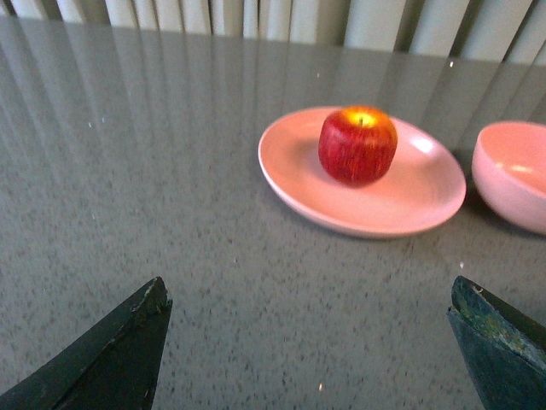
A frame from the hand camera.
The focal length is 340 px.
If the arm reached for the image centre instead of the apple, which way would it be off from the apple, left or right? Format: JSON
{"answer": "left"}
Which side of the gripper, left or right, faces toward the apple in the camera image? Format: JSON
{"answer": "right"}
